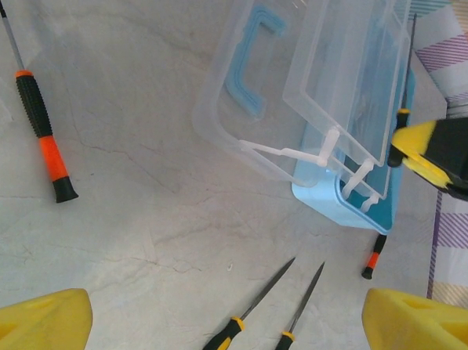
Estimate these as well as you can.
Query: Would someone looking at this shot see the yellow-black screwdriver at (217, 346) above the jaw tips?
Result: no
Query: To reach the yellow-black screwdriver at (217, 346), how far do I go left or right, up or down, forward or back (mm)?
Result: left by 7 / down by 201 / forward by 136
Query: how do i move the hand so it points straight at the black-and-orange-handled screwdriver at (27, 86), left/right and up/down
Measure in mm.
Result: left by 136 / up by 44
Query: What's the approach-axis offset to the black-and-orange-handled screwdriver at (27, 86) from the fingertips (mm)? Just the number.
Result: 152
